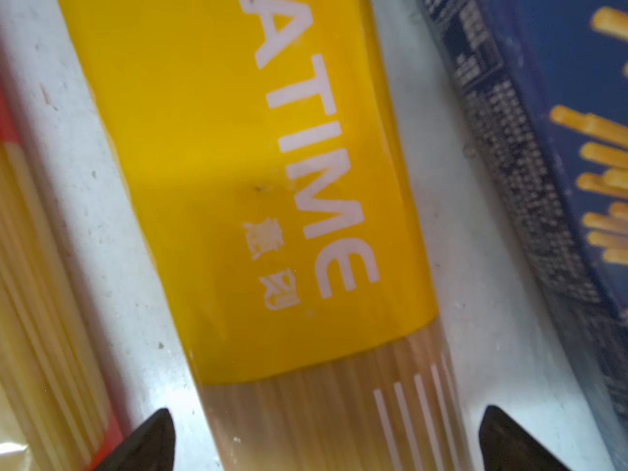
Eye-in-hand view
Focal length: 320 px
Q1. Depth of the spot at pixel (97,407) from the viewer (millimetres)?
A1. 115 millimetres

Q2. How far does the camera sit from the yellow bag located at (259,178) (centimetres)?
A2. 7.7 centimetres

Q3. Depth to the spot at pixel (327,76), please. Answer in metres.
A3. 0.077 metres

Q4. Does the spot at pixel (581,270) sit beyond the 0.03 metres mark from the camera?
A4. yes

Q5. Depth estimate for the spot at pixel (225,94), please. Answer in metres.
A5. 0.076 metres

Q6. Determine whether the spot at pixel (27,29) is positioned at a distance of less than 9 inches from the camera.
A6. yes

